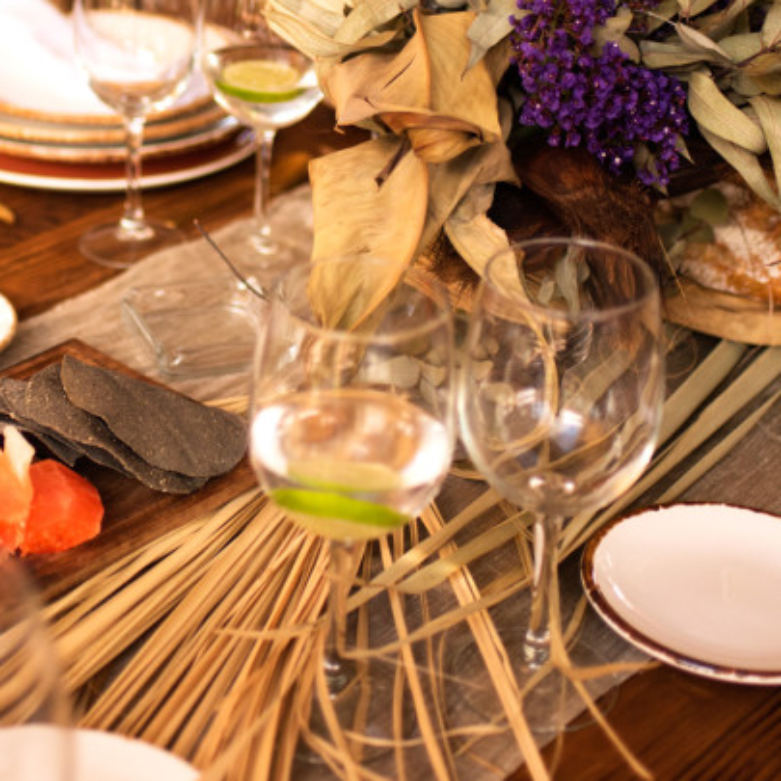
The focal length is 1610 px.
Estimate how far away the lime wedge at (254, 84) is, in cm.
120.5
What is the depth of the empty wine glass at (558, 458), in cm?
76.7
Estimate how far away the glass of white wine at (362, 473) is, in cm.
76.1
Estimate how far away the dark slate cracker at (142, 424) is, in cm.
96.3
